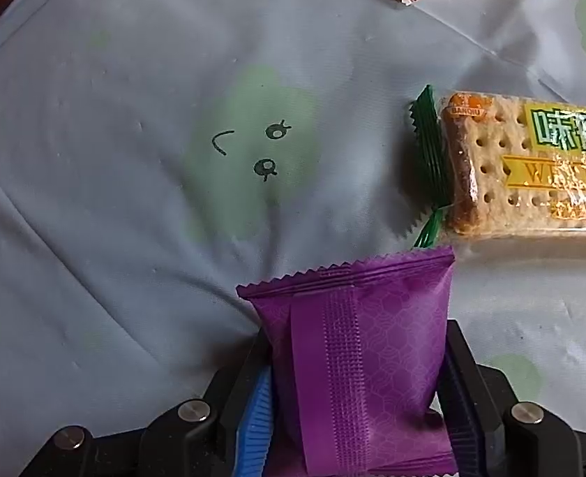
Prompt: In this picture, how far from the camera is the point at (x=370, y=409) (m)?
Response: about 0.092 m

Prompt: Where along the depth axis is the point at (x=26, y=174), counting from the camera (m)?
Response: about 0.146 m

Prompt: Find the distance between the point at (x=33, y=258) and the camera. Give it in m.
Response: about 0.136 m

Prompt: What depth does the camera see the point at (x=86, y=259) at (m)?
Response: about 0.134 m

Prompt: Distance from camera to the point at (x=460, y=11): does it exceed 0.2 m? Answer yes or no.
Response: no

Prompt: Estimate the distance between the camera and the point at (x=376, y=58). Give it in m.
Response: about 0.151 m

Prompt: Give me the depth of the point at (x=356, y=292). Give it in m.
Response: about 0.098 m

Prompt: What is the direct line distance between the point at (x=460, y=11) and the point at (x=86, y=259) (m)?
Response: about 0.178 m

